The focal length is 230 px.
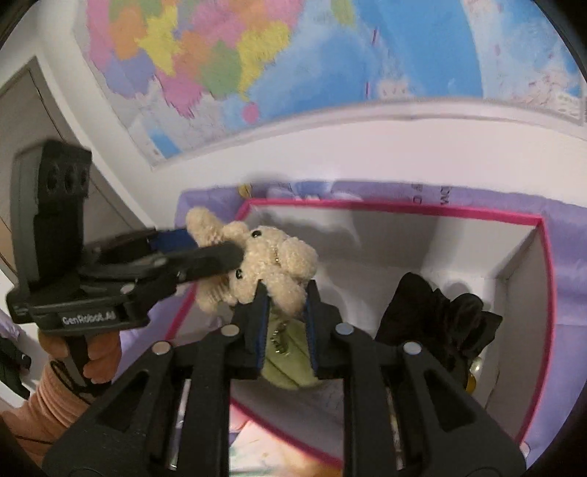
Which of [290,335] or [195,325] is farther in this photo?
[195,325]

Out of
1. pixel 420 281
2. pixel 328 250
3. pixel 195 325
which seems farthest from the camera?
pixel 328 250

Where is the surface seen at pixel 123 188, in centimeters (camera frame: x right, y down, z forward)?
(-97.9, -25.6, 109.4)

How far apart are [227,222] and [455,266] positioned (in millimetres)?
387

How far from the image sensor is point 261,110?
0.843 feet

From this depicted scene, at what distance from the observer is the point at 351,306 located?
213 mm

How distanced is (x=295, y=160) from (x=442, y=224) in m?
0.212

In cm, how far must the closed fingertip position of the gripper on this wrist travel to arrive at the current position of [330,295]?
11.8

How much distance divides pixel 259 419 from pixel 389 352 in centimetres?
10.4

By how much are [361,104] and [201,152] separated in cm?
32.1

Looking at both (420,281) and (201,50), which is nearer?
(420,281)

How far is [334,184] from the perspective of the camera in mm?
275

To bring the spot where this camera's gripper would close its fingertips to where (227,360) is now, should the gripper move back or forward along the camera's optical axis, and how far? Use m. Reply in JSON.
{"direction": "back", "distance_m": 0.062}

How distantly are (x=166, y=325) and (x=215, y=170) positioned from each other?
12.02 inches

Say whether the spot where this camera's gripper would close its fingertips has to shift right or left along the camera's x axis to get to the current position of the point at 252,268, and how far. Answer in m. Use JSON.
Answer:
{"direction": "left", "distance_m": 0.019}

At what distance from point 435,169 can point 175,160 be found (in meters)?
0.528

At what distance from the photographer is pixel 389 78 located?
0.152 m

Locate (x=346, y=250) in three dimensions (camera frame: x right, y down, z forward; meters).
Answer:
(0.064, 0.021, 0.229)

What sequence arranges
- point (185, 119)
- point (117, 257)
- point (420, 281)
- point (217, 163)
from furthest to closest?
point (217, 163) → point (185, 119) → point (420, 281) → point (117, 257)

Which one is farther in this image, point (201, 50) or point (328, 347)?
point (201, 50)

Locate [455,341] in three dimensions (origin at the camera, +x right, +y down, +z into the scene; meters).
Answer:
(0.125, 0.081, 0.115)

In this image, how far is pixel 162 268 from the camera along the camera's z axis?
0.331 ft

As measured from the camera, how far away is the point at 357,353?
0.063 metres

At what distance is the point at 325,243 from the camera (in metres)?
0.235

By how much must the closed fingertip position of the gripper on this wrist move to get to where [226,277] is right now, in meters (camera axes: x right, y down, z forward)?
(-0.041, -0.005, 0.019)

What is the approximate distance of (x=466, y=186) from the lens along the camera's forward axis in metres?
0.180

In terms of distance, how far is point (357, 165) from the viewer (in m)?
0.251
